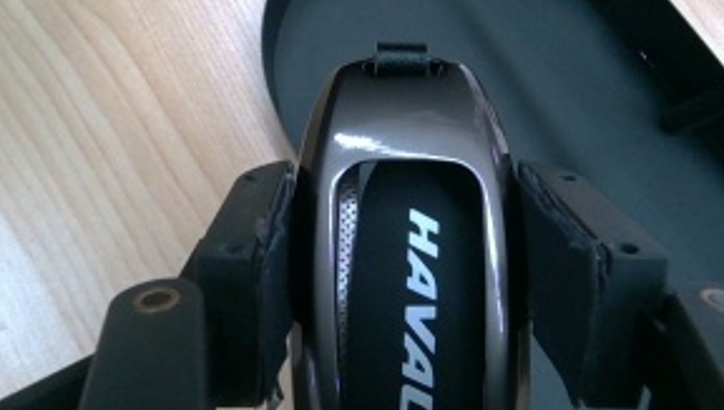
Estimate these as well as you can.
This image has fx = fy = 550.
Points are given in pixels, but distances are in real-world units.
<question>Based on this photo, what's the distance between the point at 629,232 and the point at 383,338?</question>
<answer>~4.0 cm</answer>
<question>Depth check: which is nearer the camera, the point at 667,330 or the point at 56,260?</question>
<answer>The point at 667,330</answer>
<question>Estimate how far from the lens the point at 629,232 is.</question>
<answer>~7.6 cm</answer>
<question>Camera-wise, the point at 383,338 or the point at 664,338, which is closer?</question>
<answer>The point at 664,338</answer>
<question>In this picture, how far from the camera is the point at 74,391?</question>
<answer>~6.7 cm</answer>
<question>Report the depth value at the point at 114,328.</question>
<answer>~6.4 cm</answer>
